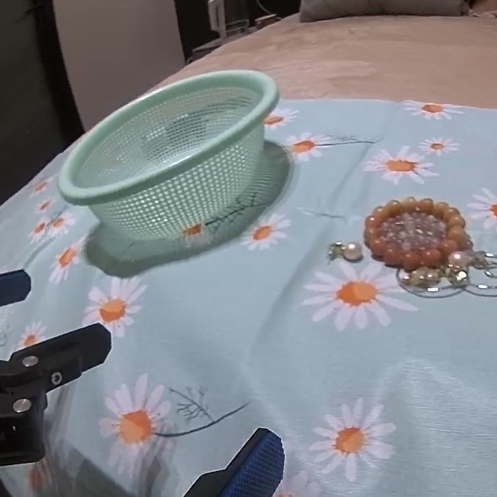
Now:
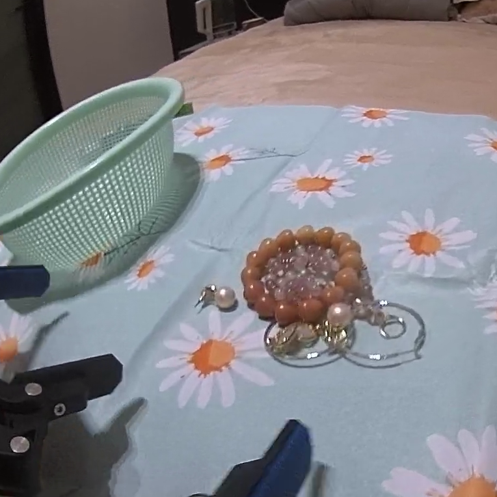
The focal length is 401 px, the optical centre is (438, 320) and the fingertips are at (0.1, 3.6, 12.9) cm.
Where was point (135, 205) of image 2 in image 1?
[233, 182]
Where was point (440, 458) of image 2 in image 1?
out of view
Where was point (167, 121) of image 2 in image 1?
[267, 110]
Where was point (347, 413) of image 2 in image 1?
[481, 325]
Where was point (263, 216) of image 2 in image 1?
[365, 191]
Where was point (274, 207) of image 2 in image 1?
[373, 183]
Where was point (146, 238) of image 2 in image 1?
[251, 209]
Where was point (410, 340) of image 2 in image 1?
out of view
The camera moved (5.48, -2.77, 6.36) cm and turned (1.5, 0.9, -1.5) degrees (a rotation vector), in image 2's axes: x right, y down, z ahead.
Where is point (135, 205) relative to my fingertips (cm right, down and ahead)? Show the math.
Match in image 1: (233, 182)
Lens distortion: too large to triangulate
Estimated depth ≈ 21.7 cm
Right of the camera ≈ -21.6 cm
Down from the camera ≈ -8.2 cm
Offset = (right, down, depth) - fingertips = (-21.6, -8.2, 21.7) - (0.1, 3.6, 12.9) = (-21.7, -11.8, 8.8) cm
Between the fingers? no
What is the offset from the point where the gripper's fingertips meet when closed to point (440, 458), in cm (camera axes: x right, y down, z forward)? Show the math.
Match in image 1: out of view, so can't triangulate
Estimated depth ≈ 14.1 cm
Right of the camera ≈ 0.1 cm
Down from the camera ≈ 5.1 cm
Offset = (right, down, depth) - fingertips = (0.1, 5.1, 14.1) - (0.1, 3.6, 12.9) = (0.0, 1.5, 1.2) cm
Between the fingers? maybe
